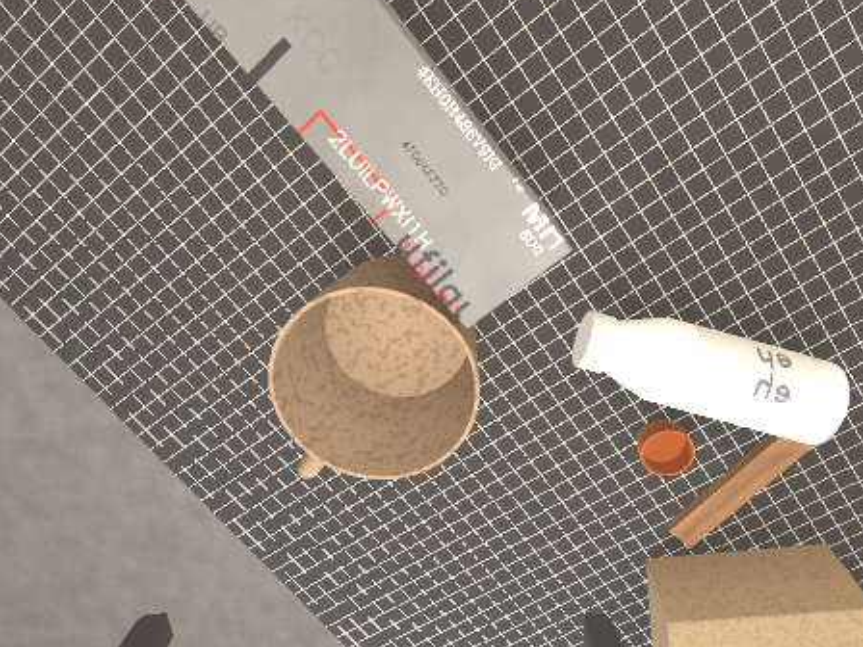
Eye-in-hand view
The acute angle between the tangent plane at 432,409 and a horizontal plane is 86°.
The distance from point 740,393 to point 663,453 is 7.5 cm.
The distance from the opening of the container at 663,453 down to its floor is 1.1 cm.
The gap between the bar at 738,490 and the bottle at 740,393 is 0.7 cm.
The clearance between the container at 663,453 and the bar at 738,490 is 3.0 cm.
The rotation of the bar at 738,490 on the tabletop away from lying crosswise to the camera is 53°.
